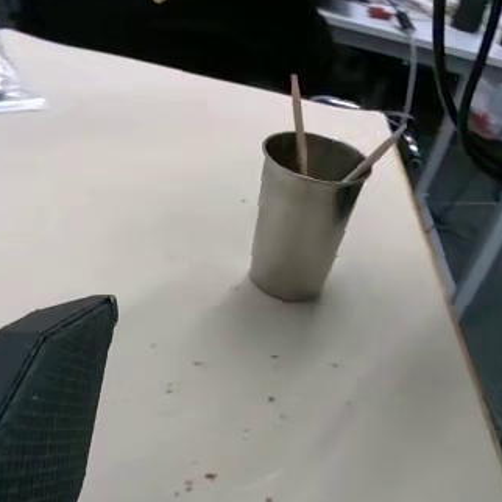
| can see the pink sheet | no |
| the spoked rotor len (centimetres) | can't see any spoked rotor |
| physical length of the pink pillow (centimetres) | no pink pillow visible |
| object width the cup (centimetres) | 4.8 |
